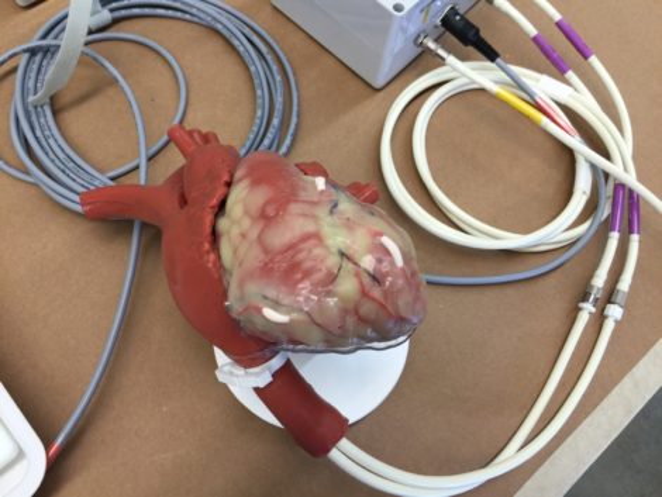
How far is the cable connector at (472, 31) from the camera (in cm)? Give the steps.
Opposite edges: (444, 12), (497, 60)
Actual size ≈ 5.4 cm
Size in pixels = √((497 - 444)² + (60 - 12)²) = 72 px
Focal length ≈ 550 px
Distance from the camera = focal length · actual size / size in pixels = 550 · 5.4 / 72 = 41.2 cm
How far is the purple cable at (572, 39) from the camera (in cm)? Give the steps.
Opposite edges: (558, 19), (590, 57)
Actual size ≈ 3.9 cm
Size in pixels = √((590 - 558)² + (57 - 19)²) = 50 px
Distance from the camera = focal length · actual size / size in pixels = 550 · 3.9 / 50 = 42.9 cm
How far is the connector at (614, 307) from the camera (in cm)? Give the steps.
Opposite edges: (621, 289), (611, 319)
Actual size ≈ 2.0 cm
Size in pixels = √((621 - 611)² + (319 - 289)²) = 32 px
Distance from the camera = focal length · actual size / size in pixels = 550 · 2.0 / 32 = 34.4 cm
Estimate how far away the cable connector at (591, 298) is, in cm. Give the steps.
Opposite edges: (596, 285), (587, 312)
Actual size ≈ 1.8 cm
Size in pixels = √((596 - 587)² + (312 - 285)²) = 28 px
Distance from the camera = focal length · actual size / size in pixels = 550 · 1.8 / 28 = 35.4 cm
